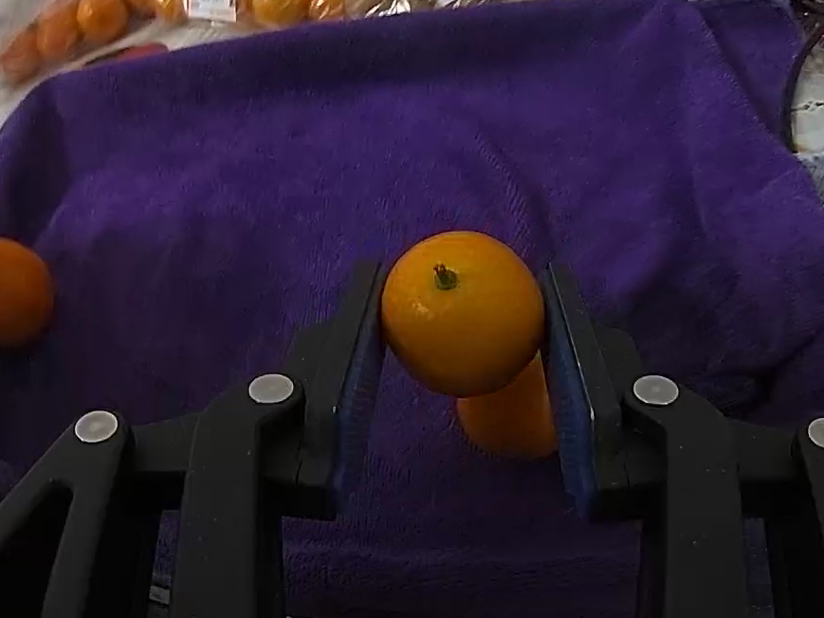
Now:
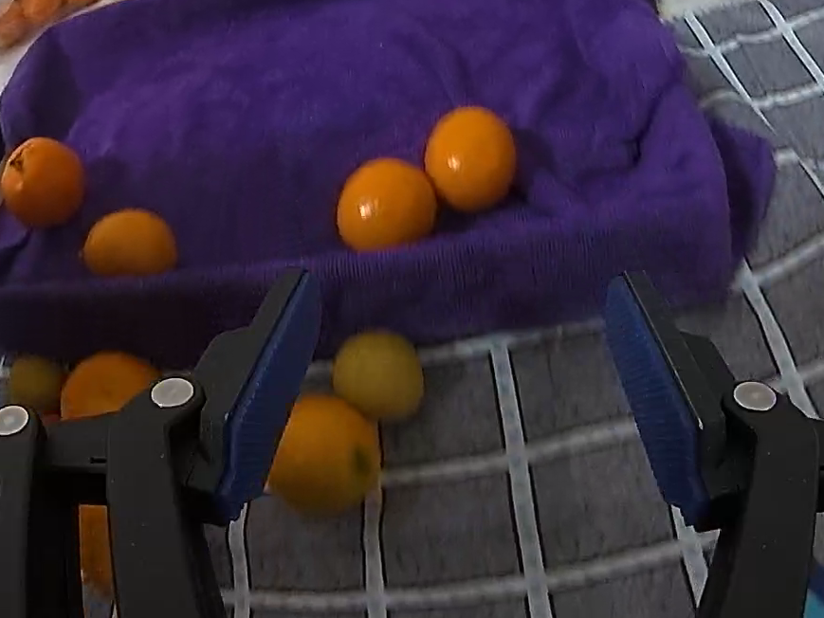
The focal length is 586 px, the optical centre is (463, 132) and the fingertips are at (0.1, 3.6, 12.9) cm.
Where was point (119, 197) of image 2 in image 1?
[92, 323]
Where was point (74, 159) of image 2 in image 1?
[43, 271]
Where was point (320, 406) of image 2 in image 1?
out of view
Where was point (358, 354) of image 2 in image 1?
out of view
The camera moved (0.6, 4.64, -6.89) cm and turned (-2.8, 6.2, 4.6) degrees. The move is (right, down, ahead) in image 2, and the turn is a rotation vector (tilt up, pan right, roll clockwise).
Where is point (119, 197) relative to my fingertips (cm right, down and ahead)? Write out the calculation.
Same point in image 1: (92, 323)
Lens distortion: too large to triangulate
Depth ~ 23.3 cm
Right of the camera ~ -15.7 cm
Down from the camera ~ 3.0 cm
From the fingertips = (right, down, depth) - fingertips = (-15.7, 3.0, 23.3) - (0.1, 3.6, 12.9) = (-15.8, -0.6, 10.4) cm
Would the fingertips close on that exact spot? no
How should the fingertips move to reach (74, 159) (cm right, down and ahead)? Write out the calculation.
Same point in image 1: (43, 271)
Lens distortion: too large to triangulate
Depth ~ 22.7 cm
Right of the camera ~ -18.0 cm
Down from the camera ~ 1.3 cm
From the fingertips = (right, down, depth) - fingertips = (-18.0, 1.3, 22.7) - (0.1, 3.6, 12.9) = (-18.1, -2.3, 9.8) cm
Would the fingertips close on that exact spot? no
